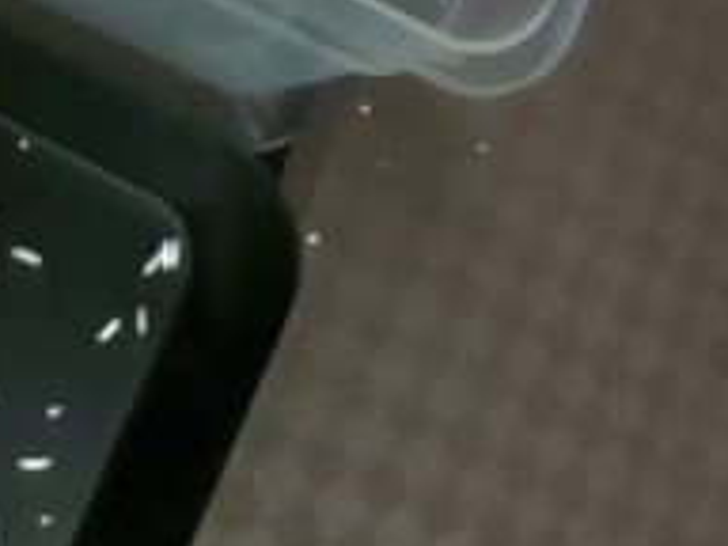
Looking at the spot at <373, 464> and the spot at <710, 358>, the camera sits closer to the spot at <373, 464>.
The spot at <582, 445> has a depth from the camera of 343 mm.
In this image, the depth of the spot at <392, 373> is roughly 315 mm.
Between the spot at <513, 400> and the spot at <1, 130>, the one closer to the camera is the spot at <1, 130>.
